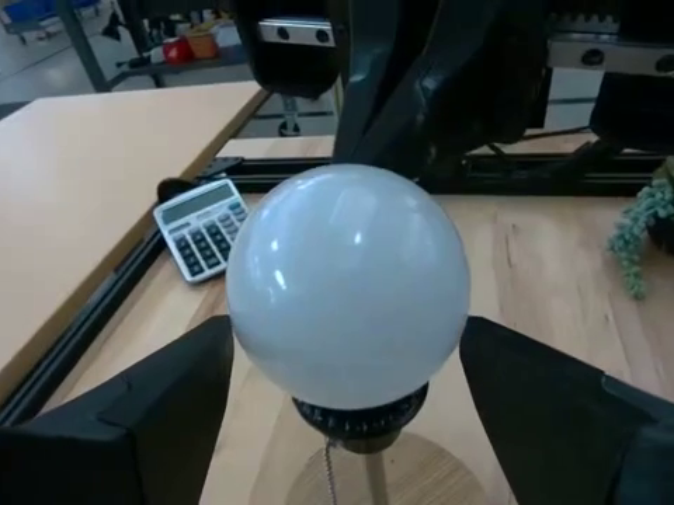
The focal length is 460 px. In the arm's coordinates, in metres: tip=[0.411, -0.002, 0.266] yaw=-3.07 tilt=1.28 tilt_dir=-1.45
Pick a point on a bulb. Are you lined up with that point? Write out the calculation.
Bulb: at (346, 286)
Spot straight below the gripper: (349, 335)
Offset right in the picture ≈ 0.002 m
Offset up in the picture ≈ -0.006 m, after correcting for the viewing angle (in raw pixels, the point is above the landing spot)
Picture right, in the arm's axes = (cos(yaw), sin(yaw)) = (cos(-3.07), sin(-3.07)) = (-0.997, -0.072)
Picture up, in the arm's axes = (-sin(yaw), cos(yaw)) = (0.072, -0.997)
Move = offset right × picture right + offset up × picture up = 0.002 × (-0.997, -0.072) + (-0.006) × (0.072, -0.997) = (-0.002, 0.006) m
Target = tip + move = (0.411, -0.002) + (-0.002, 0.006) = (0.409, 0.004) m
Length of the move = √((-0.002)² + 0.006²) = 0.006 m
Lined up (within 0.02 m)? 0.006 < 0.02, so yes
